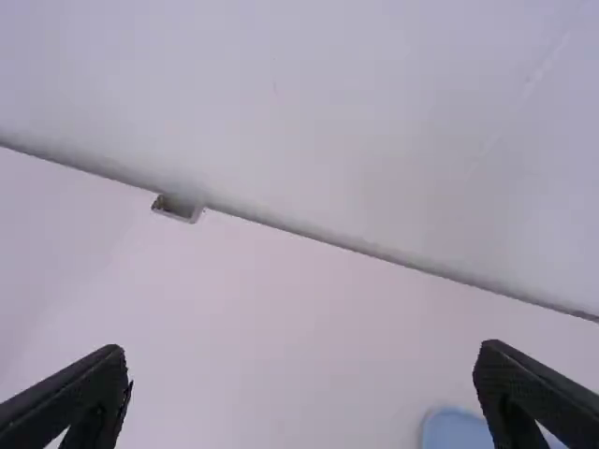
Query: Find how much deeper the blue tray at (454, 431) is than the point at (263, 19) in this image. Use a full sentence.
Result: The distance from the camera to the blue tray at (454, 431) minus the distance to the point at (263, 19) comes out to 2.8 inches.
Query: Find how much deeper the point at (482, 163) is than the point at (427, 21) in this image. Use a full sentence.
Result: The distance from the camera to the point at (482, 163) minus the distance to the point at (427, 21) comes out to 3.3 inches.
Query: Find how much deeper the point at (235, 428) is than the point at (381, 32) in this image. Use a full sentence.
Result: The distance from the camera to the point at (235, 428) minus the distance to the point at (381, 32) comes out to 2.7 inches.
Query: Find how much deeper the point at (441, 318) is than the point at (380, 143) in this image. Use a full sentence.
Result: The distance from the camera to the point at (441, 318) minus the distance to the point at (380, 143) comes out to 3.2 inches.
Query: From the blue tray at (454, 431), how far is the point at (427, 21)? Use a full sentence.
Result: The blue tray at (454, 431) and the point at (427, 21) sit about 15.2 inches from each other.
